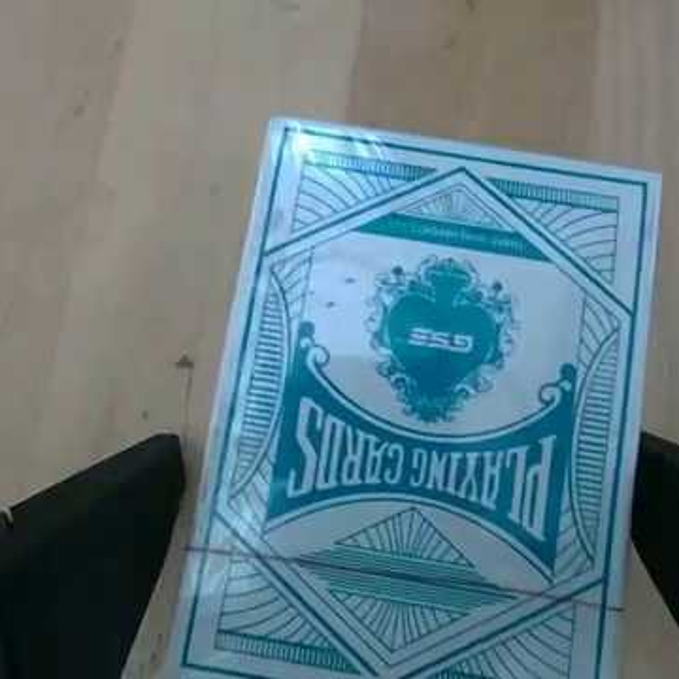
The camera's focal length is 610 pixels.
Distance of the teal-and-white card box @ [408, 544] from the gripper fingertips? 2.3 cm in a straight line.
